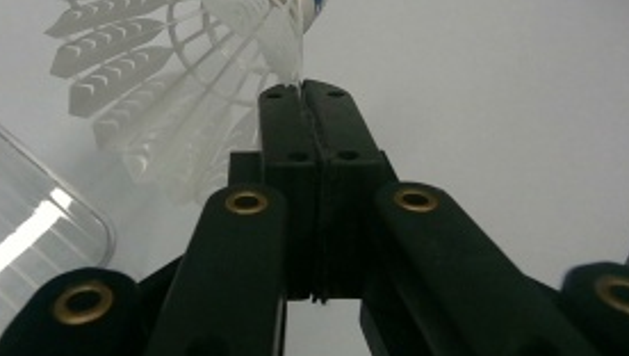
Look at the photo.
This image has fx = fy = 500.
**Question:** checking depth order, point (x=491, y=37) or point (x=306, y=220) nearer the camera?
**Answer:** Point (x=306, y=220) is closer to the camera.

**Question:** What's the camera depth reading for point (x=482, y=23)?
**Answer:** It's roughly 0.294 m from the lens.

**Question:** Is the camera closer to point (x=559, y=254) than to point (x=55, y=265)?
**Answer:** no

**Question:** What's nearer the camera in this picture, point (x=415, y=300) or point (x=532, y=112)?
**Answer:** Point (x=415, y=300), it seems.

**Question:** Point (x=55, y=265) from point (x=491, y=37), distance?
**Answer:** Around 0.257 m, point to point.

**Question:** What is the distance between point (x=532, y=112) and point (x=559, y=254), measured point to point?
**Answer:** approx 0.077 m

